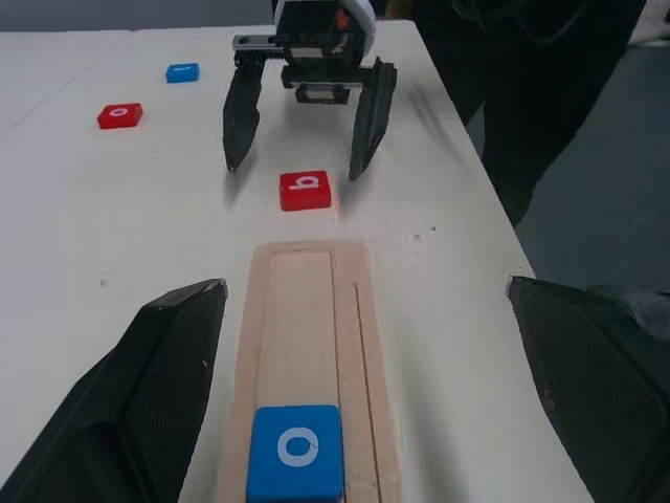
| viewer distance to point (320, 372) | 0.169 m |
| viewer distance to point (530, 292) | 0.093 m |
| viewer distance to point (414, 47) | 0.489 m |
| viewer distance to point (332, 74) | 0.255 m |
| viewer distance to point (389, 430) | 0.148 m |
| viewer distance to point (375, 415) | 0.152 m |
